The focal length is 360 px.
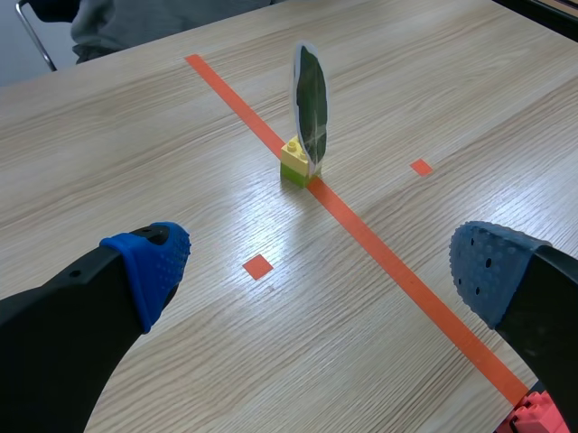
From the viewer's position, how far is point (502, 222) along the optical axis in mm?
359

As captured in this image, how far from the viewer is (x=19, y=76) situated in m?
0.763

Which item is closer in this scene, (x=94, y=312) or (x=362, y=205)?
(x=94, y=312)

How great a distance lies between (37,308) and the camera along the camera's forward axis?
6.3cm

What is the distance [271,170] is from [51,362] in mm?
325

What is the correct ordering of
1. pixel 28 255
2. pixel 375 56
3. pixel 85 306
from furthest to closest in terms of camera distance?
pixel 375 56 → pixel 28 255 → pixel 85 306

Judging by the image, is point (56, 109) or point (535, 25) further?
point (535, 25)

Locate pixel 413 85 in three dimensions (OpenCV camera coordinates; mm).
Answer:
(162, -186, 472)

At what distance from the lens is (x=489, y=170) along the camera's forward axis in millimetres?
396

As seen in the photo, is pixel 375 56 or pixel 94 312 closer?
pixel 94 312

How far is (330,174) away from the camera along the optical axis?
1.251 ft

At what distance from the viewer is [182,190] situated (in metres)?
0.360

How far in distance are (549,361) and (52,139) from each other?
0.465 meters

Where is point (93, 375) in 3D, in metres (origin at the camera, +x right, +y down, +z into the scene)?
(-0.044, 0.034, 0.078)

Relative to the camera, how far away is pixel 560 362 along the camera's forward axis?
0.249 ft

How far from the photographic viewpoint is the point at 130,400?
25.7cm

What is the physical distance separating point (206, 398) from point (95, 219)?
198 mm

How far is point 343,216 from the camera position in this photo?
353mm

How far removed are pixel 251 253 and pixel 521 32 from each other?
0.569 m

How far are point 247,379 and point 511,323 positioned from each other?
22.3cm

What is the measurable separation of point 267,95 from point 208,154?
0.397 ft

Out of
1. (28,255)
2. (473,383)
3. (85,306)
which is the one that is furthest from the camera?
(28,255)

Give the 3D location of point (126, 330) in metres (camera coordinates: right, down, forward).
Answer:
(-0.041, 0.027, 0.088)
